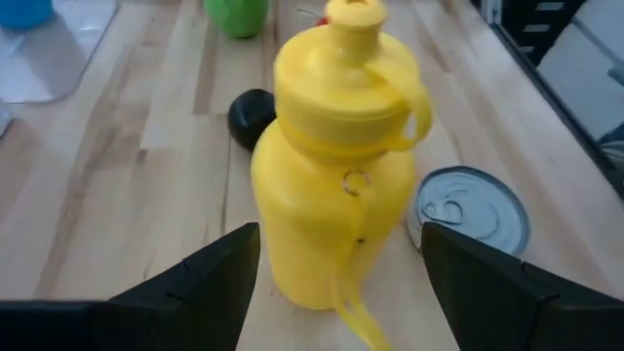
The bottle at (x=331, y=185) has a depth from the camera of 11.6 centimetres.
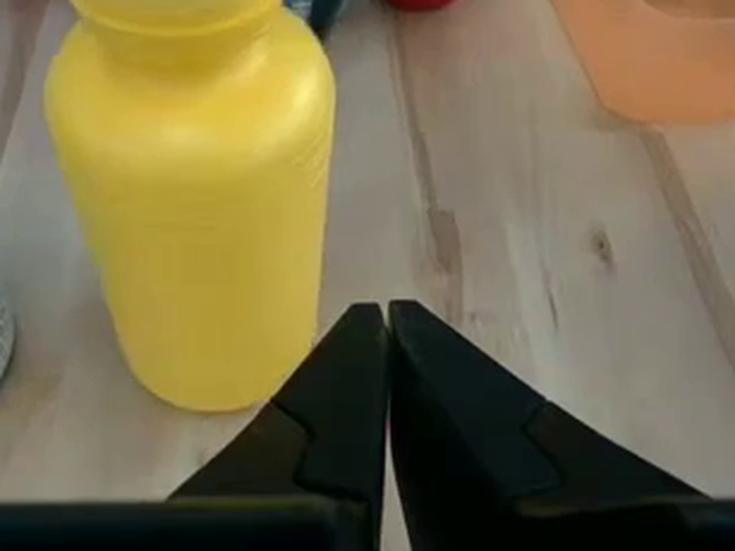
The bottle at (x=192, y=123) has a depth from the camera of 16.5 centimetres.
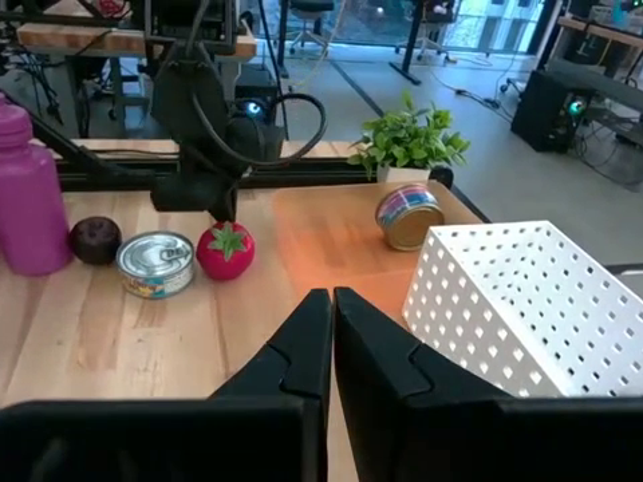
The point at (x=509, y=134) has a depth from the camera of 359.1 centimetres.
